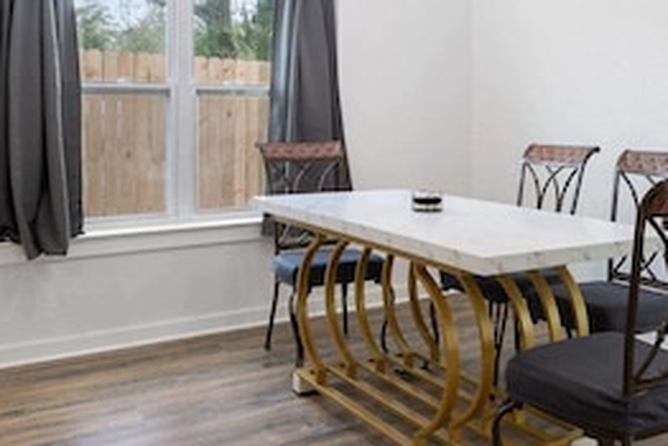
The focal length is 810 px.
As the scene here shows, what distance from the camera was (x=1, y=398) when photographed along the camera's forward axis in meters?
3.65

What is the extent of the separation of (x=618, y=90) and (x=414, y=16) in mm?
1442

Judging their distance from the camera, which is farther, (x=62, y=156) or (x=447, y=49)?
(x=447, y=49)

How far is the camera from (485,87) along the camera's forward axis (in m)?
4.97

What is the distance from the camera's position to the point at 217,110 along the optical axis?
4504mm

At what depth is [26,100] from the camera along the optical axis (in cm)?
385

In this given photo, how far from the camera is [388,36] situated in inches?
188

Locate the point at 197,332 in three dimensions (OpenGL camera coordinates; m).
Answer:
(-0.67, -0.53, -4.43)

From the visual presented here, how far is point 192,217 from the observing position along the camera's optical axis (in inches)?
177

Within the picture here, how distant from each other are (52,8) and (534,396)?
9.37 ft

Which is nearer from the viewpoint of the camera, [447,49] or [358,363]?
[358,363]

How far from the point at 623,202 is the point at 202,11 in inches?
95.7

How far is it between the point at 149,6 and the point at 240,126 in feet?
2.60

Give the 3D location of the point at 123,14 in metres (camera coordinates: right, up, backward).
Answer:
(-1.04, 1.07, -4.21)

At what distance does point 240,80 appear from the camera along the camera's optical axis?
4.52 m

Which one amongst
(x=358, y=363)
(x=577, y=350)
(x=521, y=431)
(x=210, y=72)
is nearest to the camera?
(x=577, y=350)

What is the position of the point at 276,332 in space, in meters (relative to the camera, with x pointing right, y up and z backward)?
(-0.27, -0.54, -4.38)

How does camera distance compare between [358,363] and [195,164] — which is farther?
[195,164]

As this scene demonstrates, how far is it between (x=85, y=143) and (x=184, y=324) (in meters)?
1.04

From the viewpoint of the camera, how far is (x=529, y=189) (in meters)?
4.63

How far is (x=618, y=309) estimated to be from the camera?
277 centimetres

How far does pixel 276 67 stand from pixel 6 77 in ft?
4.32

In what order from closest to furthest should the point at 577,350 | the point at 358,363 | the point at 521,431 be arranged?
1. the point at 577,350
2. the point at 521,431
3. the point at 358,363
